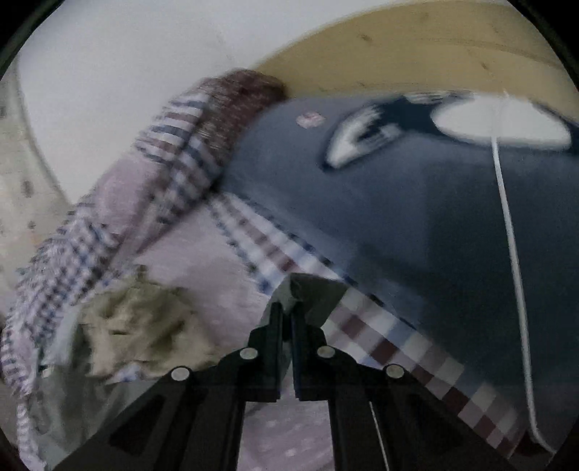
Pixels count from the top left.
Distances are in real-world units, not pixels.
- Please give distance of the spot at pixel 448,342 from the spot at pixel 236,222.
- Roughly 44.0 centimeters in a straight line.
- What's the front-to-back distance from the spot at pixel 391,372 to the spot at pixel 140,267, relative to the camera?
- Something like 40.5 centimeters.
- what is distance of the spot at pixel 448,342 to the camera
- 13.9 centimeters.
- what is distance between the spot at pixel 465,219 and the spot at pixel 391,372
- I get 11.1 centimeters.
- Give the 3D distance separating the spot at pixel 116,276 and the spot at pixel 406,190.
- Around 65.3 centimeters, point to point.
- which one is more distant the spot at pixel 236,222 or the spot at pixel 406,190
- Probably the spot at pixel 236,222.
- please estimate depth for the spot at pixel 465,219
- It's roughly 10.9 centimeters from the lens.
